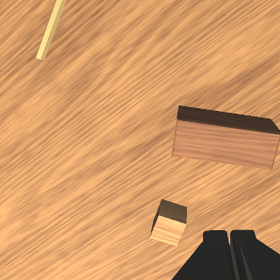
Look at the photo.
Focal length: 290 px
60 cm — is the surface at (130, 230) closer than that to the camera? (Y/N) Y
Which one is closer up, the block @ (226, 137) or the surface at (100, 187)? block @ (226, 137)
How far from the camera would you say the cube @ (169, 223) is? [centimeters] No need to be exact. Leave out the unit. 23
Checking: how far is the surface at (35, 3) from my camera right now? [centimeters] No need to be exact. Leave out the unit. 21
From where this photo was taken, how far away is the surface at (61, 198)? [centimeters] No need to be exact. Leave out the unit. 27
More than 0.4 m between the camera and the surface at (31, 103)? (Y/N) N
